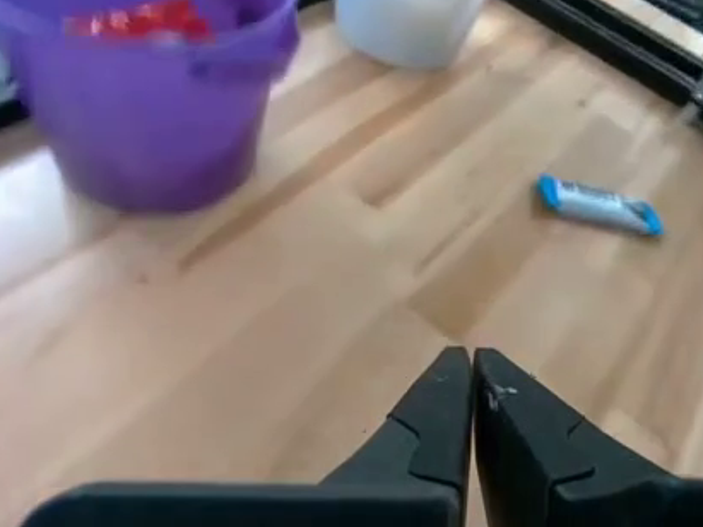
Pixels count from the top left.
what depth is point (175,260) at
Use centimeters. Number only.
30.6
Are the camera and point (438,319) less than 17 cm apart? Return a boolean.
False
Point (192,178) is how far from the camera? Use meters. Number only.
0.303
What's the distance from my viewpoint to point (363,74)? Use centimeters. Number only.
43.6
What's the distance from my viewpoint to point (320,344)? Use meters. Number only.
0.288
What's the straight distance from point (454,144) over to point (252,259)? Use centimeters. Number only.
17.9
